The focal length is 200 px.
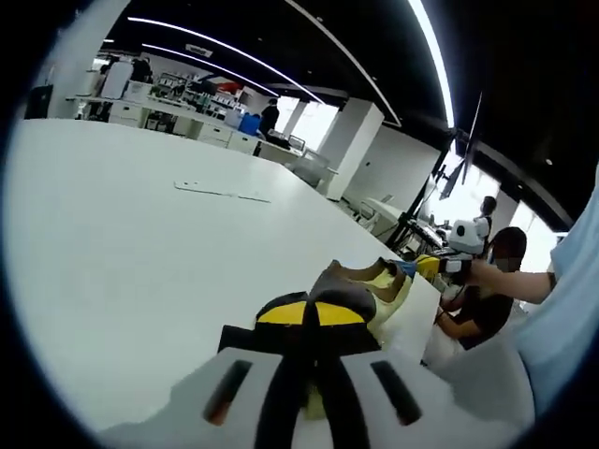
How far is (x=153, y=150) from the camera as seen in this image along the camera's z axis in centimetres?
48.2

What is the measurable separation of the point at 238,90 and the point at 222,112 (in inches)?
50.56

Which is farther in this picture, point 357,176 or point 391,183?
point 357,176

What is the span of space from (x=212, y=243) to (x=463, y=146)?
15.193 feet

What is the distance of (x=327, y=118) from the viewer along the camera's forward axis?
5.278m

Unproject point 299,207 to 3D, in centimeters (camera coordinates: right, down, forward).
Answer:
(-3.5, -4.2, 68.9)

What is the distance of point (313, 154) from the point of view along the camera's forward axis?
10.006 feet

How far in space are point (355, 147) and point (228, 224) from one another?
435.6 cm

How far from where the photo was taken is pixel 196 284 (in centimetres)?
21.2

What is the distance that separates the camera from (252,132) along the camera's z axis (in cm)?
236.9

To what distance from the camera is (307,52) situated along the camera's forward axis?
2.873 metres

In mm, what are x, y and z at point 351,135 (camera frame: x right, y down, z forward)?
(952, -1885, 4094)

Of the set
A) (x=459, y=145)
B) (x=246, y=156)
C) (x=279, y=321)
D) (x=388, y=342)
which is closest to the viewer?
(x=279, y=321)

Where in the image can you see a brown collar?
(359, 281)

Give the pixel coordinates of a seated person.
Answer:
(481, 304)

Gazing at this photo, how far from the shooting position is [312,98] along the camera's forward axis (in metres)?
5.354

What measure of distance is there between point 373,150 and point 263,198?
5.023 meters

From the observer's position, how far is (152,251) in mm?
207

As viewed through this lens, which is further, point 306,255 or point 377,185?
point 377,185
